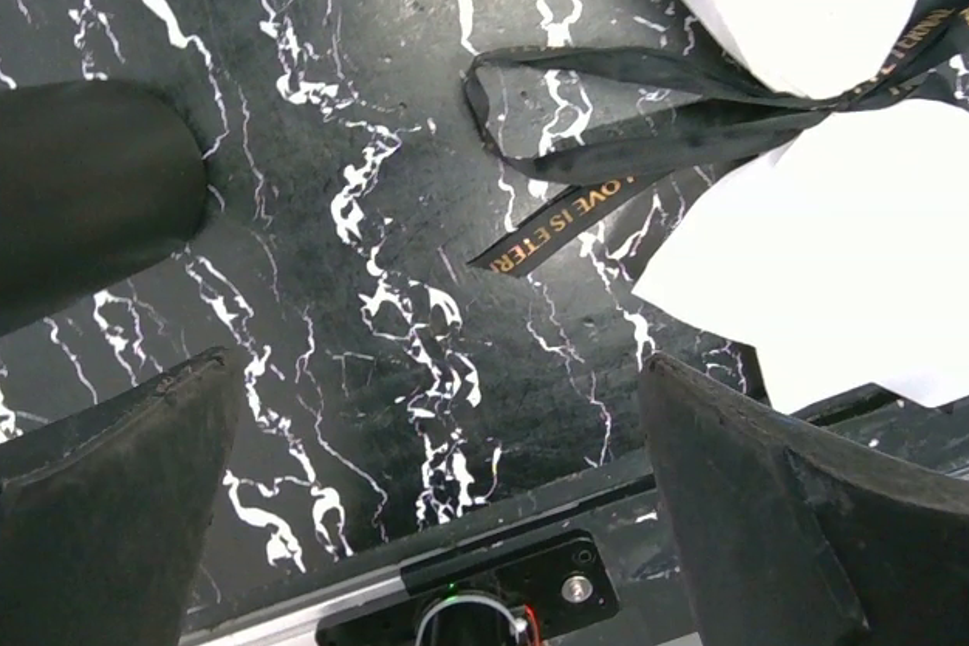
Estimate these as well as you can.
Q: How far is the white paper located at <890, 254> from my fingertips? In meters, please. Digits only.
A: 0.298
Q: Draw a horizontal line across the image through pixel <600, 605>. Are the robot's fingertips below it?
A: no
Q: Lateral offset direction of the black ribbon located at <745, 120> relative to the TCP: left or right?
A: right
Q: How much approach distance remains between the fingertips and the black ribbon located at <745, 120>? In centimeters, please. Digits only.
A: 19.6
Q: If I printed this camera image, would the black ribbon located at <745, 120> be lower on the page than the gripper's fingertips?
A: no
